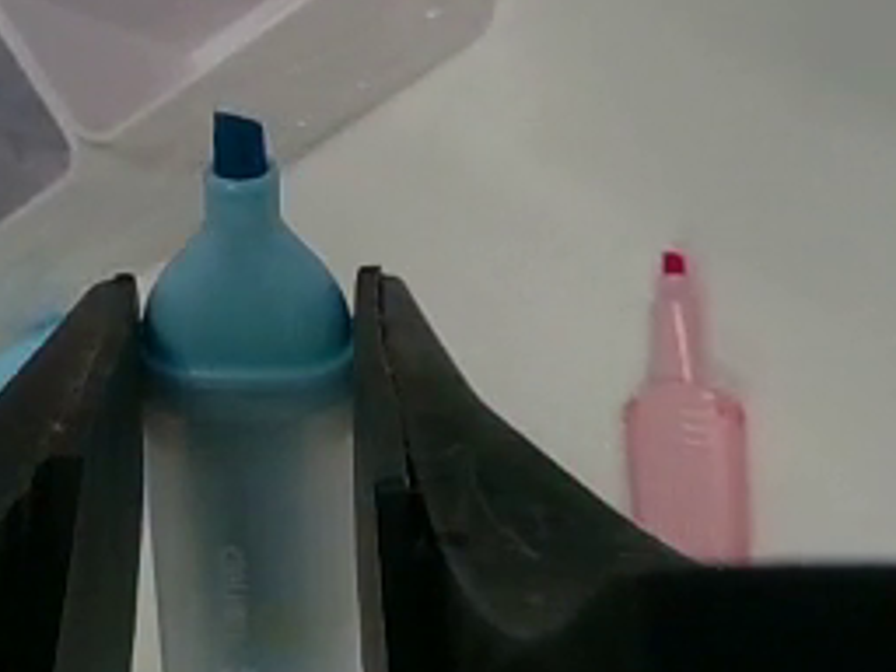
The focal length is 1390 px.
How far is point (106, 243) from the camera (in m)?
0.40
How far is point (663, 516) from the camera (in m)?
0.32
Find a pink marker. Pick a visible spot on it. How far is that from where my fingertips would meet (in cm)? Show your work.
Where the fingertips would meet: at (255, 312), depth: about 14.9 cm
Pink marker: at (684, 428), depth: about 31.6 cm
Forward = object depth - fingertip depth = 31.6 - 14.9 = 16.7 cm
Right of the fingertips: about 9.2 cm
Down from the fingertips: about 4.9 cm
Total distance = sqrt(forward^2 + right^2 + down^2) = sqrt(16.7^2 + 9.2^2 + 4.9^2) = 19.7 cm
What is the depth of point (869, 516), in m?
0.30
